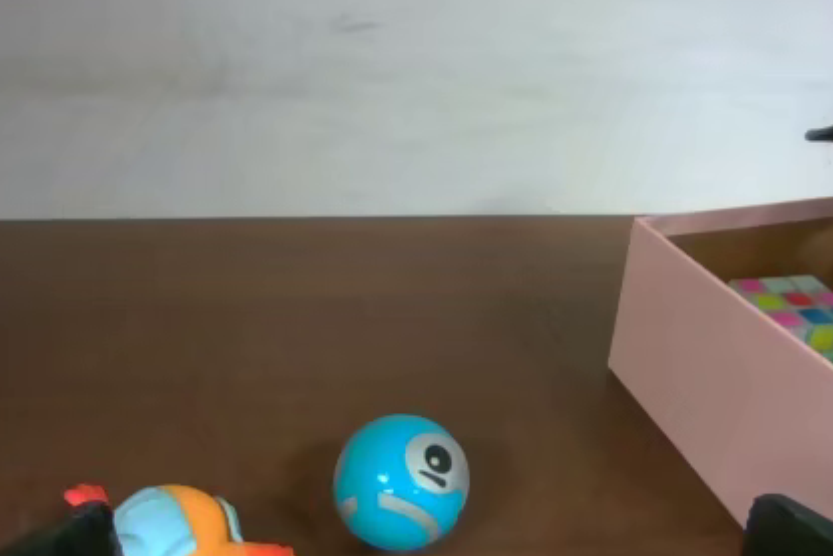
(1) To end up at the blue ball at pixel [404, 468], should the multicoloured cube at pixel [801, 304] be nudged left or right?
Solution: left
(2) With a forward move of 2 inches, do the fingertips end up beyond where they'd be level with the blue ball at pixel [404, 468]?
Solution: no
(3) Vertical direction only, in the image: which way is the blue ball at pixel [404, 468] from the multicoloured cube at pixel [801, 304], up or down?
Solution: down
